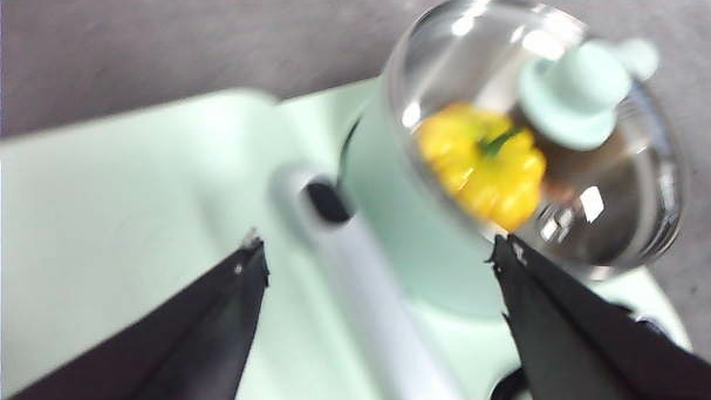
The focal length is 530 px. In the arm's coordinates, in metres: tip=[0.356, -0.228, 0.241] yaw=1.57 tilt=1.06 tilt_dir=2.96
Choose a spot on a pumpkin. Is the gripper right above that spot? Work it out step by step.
Pumpkin: at (483, 164)
Going straight down, the gripper lands at: (294, 382)
Gap right in the image: about 0.084 m
Gap up in the image: about 0.104 m
Image right, in the arm's axes = (cos(yaw), sin(yaw)) = (cos(1.57), sin(1.57)) = (0.001, 1.000)
Image up, in the arm's axes = (-sin(yaw), cos(yaw)) = (-1.000, 0.001)
Move = gap right * image right + gap up * image up = 0.084 * (0.001, 1.000) + 0.104 * (-1.000, 0.001) = (-0.104, 0.084) m
Target = tip + move = (0.356, -0.228) + (-0.104, 0.084) = (0.252, -0.144) m
Length of the move = sqrt((-0.104)^2 + 0.084^2) = 0.134 m
Lined up (within 0.02 m)? 0.134 >= 0.02, so no
